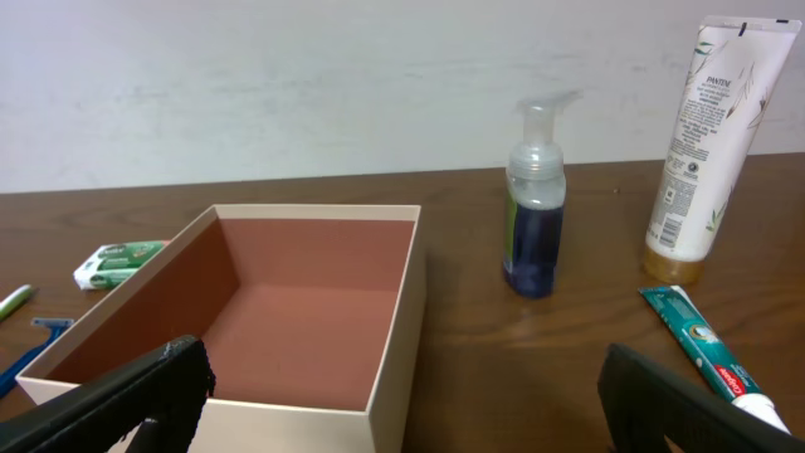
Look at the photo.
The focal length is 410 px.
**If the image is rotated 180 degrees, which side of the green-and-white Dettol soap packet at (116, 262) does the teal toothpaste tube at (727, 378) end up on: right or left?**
Left.

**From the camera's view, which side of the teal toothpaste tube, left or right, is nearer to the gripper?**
Left.

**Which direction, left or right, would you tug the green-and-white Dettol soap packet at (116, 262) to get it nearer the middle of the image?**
Right.

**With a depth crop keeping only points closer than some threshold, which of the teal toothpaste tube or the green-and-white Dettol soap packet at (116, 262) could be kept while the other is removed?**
The teal toothpaste tube.

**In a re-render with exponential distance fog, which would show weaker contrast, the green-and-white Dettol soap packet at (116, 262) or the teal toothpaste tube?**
The green-and-white Dettol soap packet.

